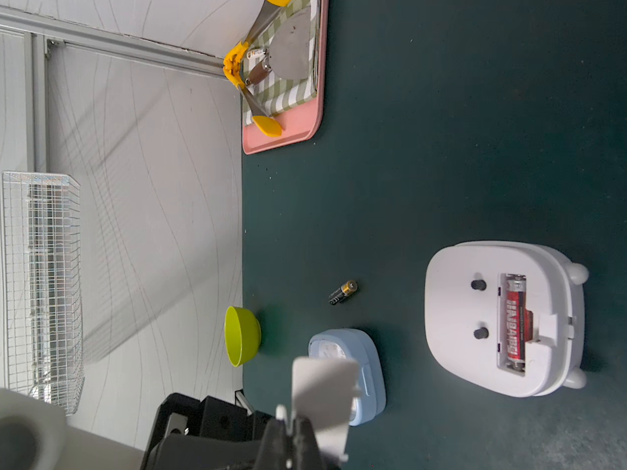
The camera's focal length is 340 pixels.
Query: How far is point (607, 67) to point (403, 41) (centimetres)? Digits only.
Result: 17.9
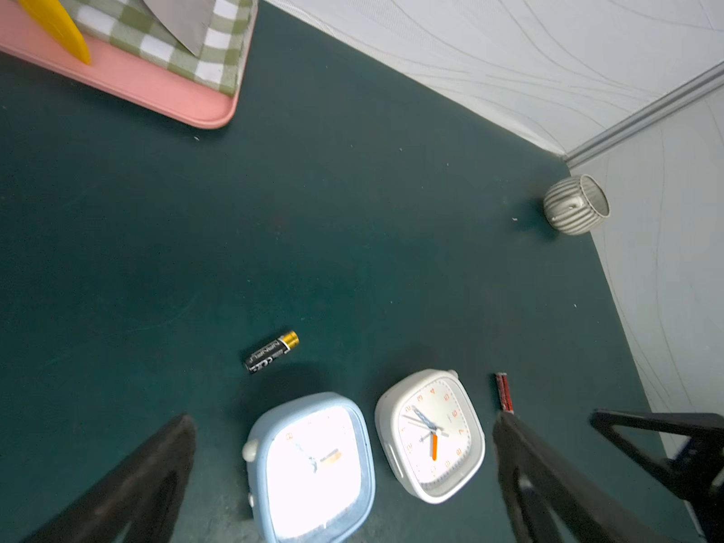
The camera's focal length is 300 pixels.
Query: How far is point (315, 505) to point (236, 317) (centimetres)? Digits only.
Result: 14.2
